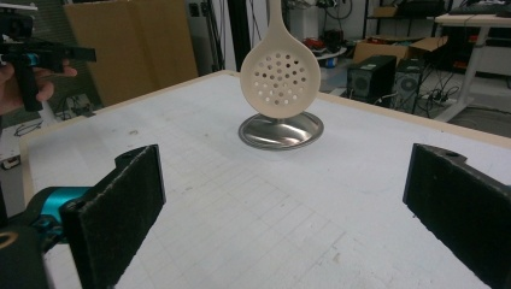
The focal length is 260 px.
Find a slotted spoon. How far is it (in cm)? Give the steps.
Location: (281, 76)
Endpoints: (252, 49), (319, 77)
Apparent size = sqrt((319 - 252)^2 + (77 - 49)^2) = 73 px
Physical size ≈ 9.0 cm
Distance = focal length * physical size / apparent size = 260 * 9.0 / 73 = 32.1 cm
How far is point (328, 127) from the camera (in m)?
0.445
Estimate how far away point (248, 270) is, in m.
0.236
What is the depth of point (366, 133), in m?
0.412
